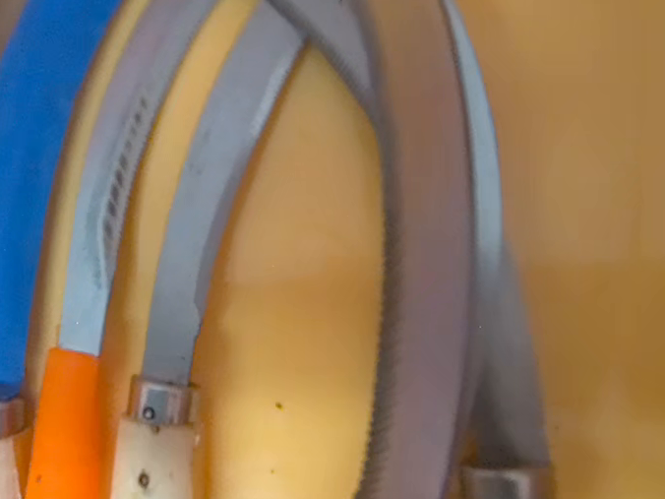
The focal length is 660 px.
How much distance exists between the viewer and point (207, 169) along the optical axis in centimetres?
15.9

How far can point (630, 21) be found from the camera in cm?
16.1

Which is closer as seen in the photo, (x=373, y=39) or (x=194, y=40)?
(x=373, y=39)

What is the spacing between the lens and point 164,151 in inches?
6.53

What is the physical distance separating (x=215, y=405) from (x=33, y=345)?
52 millimetres

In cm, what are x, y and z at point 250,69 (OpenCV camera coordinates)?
(-2.1, -4.0, 16.0)

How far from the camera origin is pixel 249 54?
161 millimetres

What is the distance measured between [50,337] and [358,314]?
0.080m

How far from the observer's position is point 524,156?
0.162 meters

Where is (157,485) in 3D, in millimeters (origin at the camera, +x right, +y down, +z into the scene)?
(-39, 49, 142)

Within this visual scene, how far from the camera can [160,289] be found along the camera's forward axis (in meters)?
0.156

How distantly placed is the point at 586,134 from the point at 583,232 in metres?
0.019

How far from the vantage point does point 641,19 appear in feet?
0.527

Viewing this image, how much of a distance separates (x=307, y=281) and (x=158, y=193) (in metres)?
0.043

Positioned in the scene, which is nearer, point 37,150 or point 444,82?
point 444,82

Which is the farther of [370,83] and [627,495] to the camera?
[627,495]

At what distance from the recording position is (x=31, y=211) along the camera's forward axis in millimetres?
161

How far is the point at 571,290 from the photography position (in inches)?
6.32

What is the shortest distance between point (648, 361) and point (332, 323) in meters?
0.063

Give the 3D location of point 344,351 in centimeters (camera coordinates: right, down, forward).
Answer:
(0.1, 2.3, 16.4)

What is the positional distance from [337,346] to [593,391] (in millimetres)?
52
